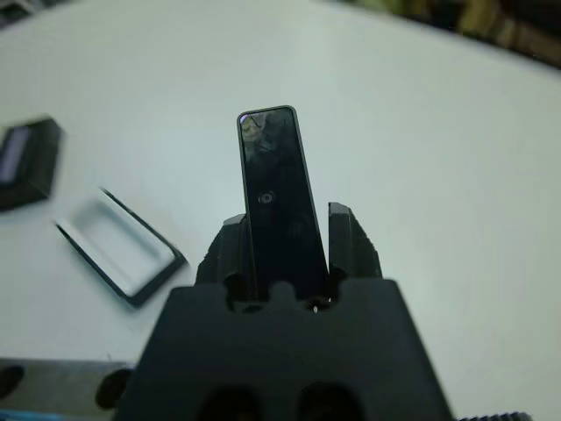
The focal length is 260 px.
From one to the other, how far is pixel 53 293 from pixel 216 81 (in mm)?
310

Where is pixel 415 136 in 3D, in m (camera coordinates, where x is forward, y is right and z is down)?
(0.295, 0.143, -0.100)

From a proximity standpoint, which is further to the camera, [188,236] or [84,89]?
[84,89]

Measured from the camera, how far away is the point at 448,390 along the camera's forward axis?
0.555 ft

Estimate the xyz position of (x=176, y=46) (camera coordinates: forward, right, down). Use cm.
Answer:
(41.2, -18.0, -28.4)

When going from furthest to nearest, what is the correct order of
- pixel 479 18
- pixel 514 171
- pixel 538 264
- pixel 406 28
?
pixel 479 18, pixel 406 28, pixel 514 171, pixel 538 264

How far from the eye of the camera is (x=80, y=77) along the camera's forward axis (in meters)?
0.373

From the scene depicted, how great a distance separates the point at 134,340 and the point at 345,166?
24.0 cm

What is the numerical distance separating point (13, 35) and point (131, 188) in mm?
560

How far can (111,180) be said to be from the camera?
267mm

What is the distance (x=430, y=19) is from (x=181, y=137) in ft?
8.068

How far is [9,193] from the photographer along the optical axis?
9.22 inches

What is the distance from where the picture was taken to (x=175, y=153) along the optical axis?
0.287 meters

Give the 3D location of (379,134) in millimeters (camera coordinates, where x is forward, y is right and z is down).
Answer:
(298, 102, -103)

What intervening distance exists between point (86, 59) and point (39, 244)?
1.127 ft

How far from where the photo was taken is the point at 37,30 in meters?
0.478

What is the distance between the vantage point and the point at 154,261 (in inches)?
8.41

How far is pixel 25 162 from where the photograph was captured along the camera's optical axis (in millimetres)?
244

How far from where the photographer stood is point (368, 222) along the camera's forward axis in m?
0.236

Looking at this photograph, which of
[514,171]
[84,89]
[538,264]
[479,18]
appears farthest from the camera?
[479,18]

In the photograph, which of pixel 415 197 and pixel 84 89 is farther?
pixel 84 89

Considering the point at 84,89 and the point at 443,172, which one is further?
the point at 84,89
